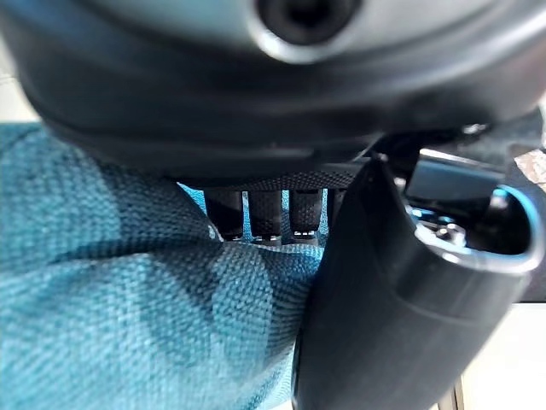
Input: How far is pixel 304,393 from me, looking through this camera? In mm, please. Format: JSON
Output: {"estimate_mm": 82}
Input: How far from the camera would you say pixel 124,176 is? In mm, please. Format: JSON
Output: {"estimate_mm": 68}
Input: How much distance separates the camera from pixel 313,197? In mm, please. Format: JSON
Output: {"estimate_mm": 109}
Input: Determine the distance from pixel 396,176 to pixel 379,245. In mm, please. Format: JSON
Output: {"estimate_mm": 18}
Input: How far is pixel 396,176 from me, looking through this camera? In mm, please. Format: JSON
Output: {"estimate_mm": 64}
Input: Is the separation between pixel 379,245 and the camera under 30 millimeters? Format: JSON
Output: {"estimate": false}
Input: Tell me the distance between pixel 124,176 and pixel 313,197. In mm, please. Format: JSON
Output: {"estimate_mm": 68}
